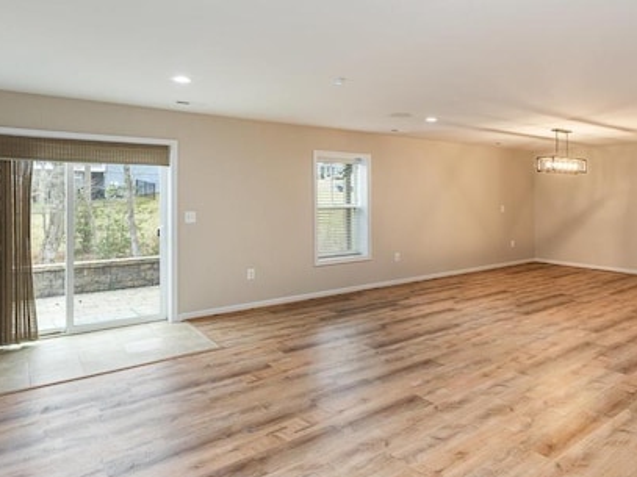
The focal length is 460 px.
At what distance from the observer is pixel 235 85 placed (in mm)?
4179

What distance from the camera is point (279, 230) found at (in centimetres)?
628

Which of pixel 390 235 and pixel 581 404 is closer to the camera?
pixel 581 404

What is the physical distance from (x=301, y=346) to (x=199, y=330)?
1.28m

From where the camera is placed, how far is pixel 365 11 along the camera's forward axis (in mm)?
2410

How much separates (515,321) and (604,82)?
2.74m

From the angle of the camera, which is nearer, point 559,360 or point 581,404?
point 581,404

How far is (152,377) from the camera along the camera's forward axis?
4.02 meters

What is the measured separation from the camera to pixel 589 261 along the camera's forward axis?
8.33 metres

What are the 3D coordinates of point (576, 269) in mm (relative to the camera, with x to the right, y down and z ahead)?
(4879, 600, 8181)

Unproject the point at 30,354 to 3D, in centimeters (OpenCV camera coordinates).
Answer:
(-253, 102, 472)

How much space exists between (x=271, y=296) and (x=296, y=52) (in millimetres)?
3758

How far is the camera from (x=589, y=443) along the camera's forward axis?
2.54 metres

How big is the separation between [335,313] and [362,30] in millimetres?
3714

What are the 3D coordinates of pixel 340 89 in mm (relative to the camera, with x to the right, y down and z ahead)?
(214, -1363, 4184)

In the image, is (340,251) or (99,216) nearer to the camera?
(99,216)

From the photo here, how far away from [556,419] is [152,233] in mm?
4566

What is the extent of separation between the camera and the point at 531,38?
2630mm

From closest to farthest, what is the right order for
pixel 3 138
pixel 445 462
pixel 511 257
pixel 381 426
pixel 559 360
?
pixel 445 462
pixel 381 426
pixel 559 360
pixel 3 138
pixel 511 257

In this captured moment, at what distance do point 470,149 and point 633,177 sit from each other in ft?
9.71

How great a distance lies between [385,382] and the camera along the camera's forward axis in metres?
3.61

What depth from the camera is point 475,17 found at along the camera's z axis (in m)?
2.40

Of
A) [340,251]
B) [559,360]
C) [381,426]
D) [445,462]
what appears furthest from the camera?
[340,251]
